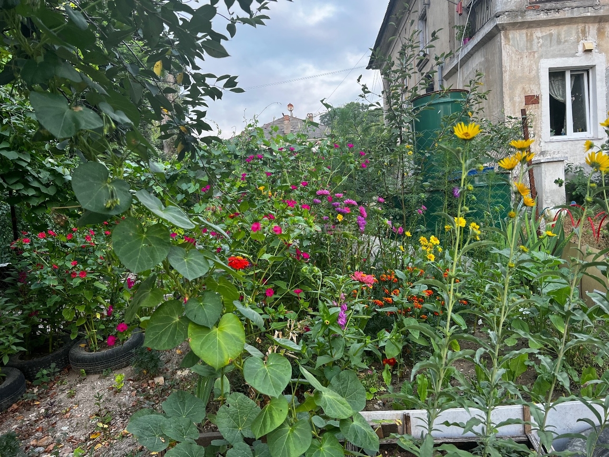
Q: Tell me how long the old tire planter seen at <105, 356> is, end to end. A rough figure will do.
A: roughly 0.6 meters
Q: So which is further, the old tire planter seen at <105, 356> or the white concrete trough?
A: the old tire planter
